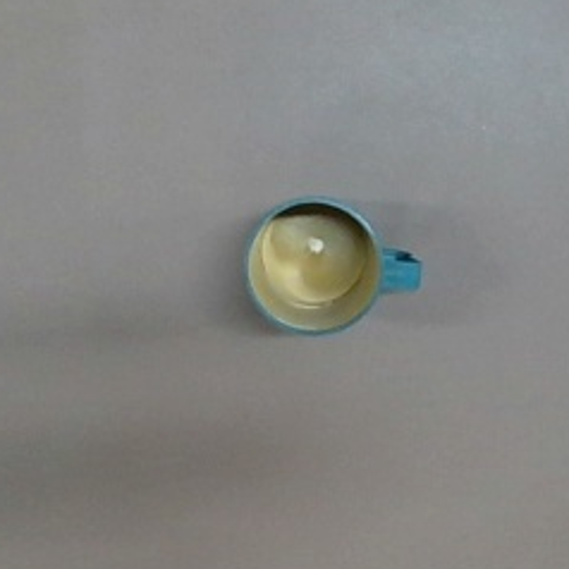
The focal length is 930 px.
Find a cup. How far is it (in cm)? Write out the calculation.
Pixel: (321, 266)
Edge pixels: (254, 298), (374, 233)
Size in the image = √((374 - 254)² + (298 - 233)²) = 136 px
True size ≈ 9.1 cm
Depth = focal length · true size / size in the image = 930 · 9.1 / 136 = 62.2 cm
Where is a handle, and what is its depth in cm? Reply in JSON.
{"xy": [400, 268], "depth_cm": 61.4}
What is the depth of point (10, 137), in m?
0.633
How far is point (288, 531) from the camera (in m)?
0.680
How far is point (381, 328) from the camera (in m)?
0.653
